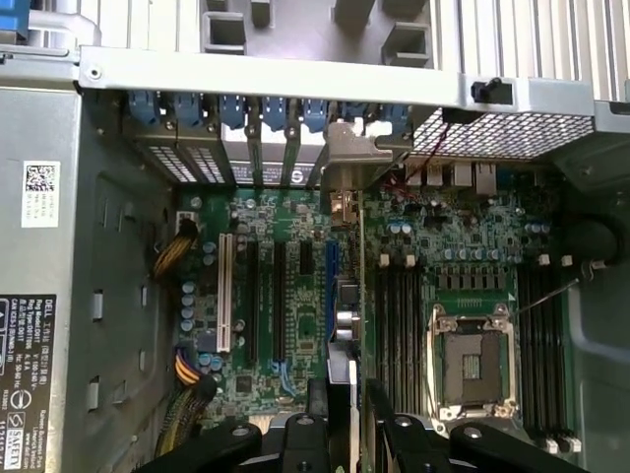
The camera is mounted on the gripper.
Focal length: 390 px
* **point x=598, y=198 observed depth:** 11.8 in.
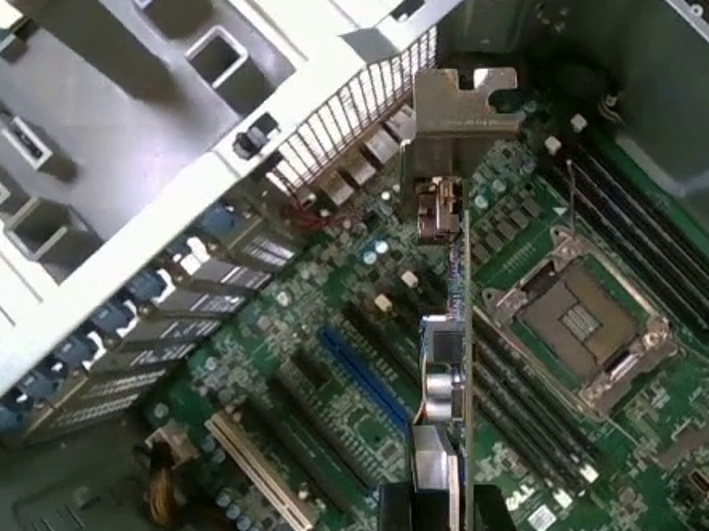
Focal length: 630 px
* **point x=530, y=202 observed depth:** 14.5 in.
